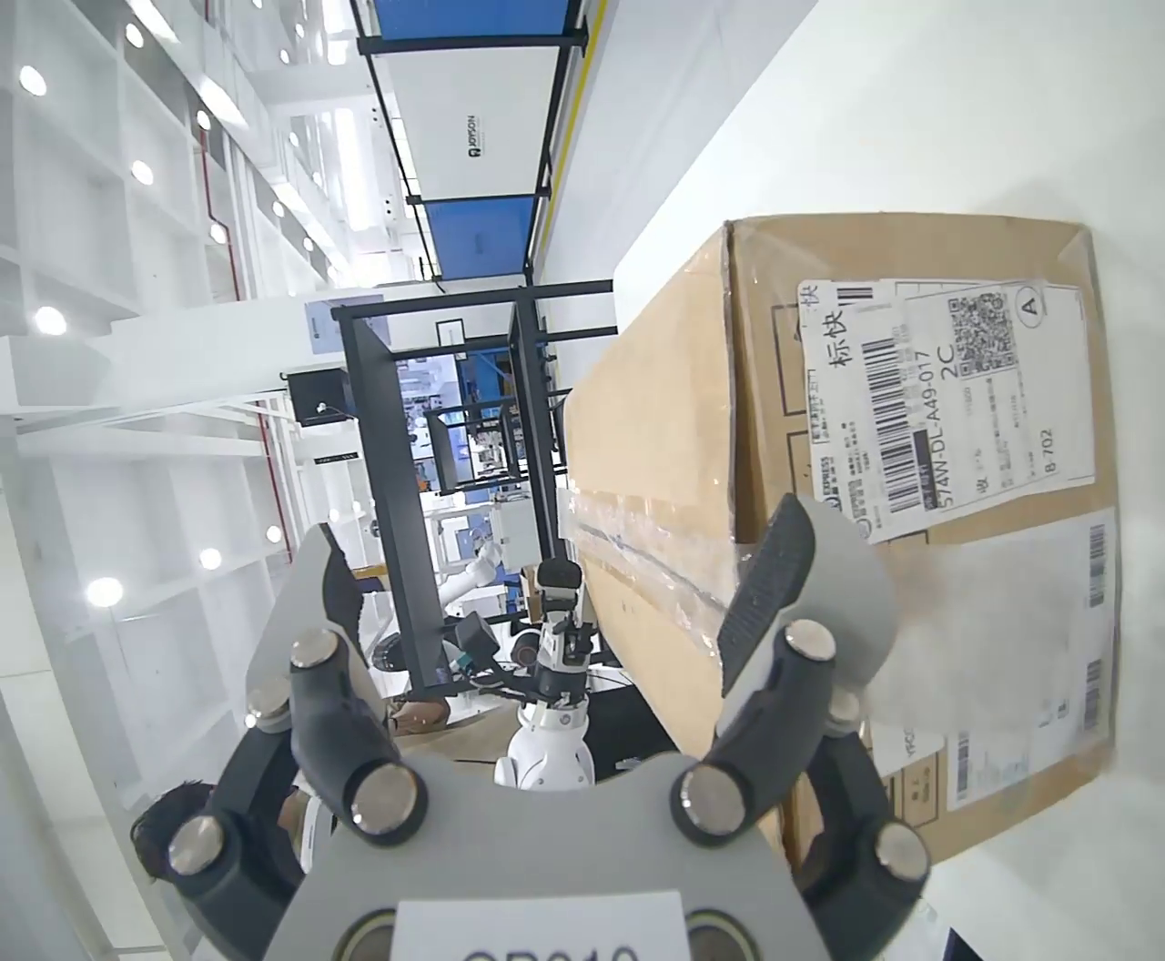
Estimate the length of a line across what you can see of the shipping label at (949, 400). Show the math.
True span ≈ 8.2 cm
Edge pixels: (939, 280), (959, 518)
Span in pixels = √((959 − 939)² + (518 − 280)²) = 239 px
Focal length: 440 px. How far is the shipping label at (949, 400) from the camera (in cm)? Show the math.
Depth = focal length × true span / span in pixels = 440 × 8.2 / 239 = 15.1 cm
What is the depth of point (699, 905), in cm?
4.8
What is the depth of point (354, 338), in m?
0.781
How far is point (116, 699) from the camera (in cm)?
299.8
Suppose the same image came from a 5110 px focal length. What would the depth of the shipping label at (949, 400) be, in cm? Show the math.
Depth = focal length × true span / span in pixels = 5110 × 8.2 / 239 = 175.3 cm
